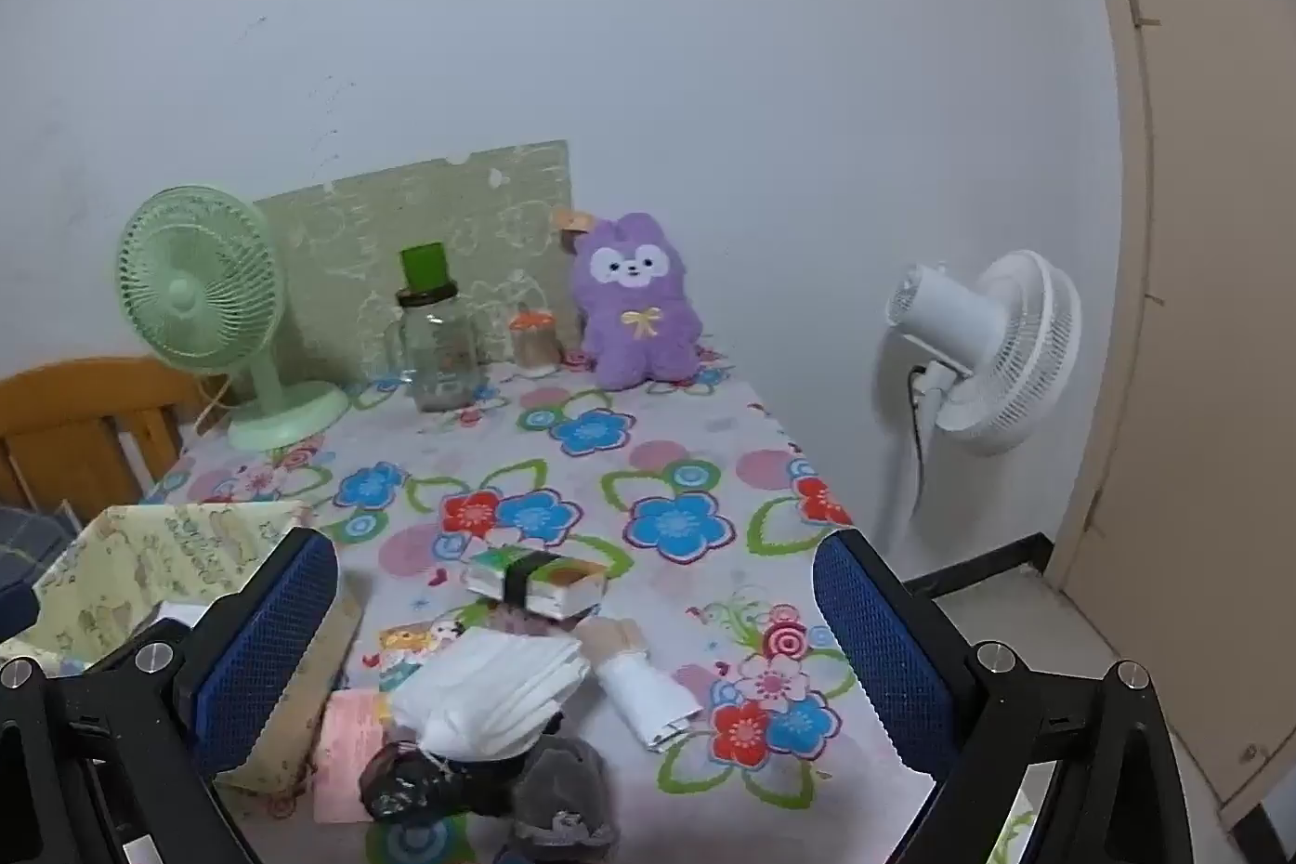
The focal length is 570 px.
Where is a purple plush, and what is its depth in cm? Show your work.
Position in the image: (644, 326)
Edges: (582, 310), (683, 292)
Size in pixels = √((683 − 582)² + (310 − 292)²) = 103 px
Real size ≈ 11.9 cm
Distance = focal length × real size / size in pixels = 570 × 11.9 / 103 = 65.9 cm
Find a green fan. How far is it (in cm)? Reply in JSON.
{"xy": [200, 281], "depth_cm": 49.5}
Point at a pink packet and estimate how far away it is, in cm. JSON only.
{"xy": [349, 741], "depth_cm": 24.3}
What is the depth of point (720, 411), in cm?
56.5
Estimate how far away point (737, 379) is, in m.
0.63
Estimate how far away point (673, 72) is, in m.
0.66
